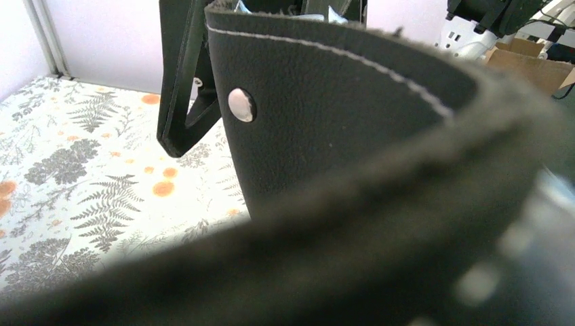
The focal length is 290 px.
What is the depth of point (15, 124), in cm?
56.8
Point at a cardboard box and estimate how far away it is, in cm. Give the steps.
Position in the image: (512, 57)
Edge pixels: (525, 78), (541, 44)
Size in the image = √((541 - 525)² + (78 - 44)²) = 38 px
True size ≈ 9.3 cm
Depth = focal length · true size / size in the image = 290 · 9.3 / 38 = 71.0 cm
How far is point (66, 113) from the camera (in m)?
0.61
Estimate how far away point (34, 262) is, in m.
0.40
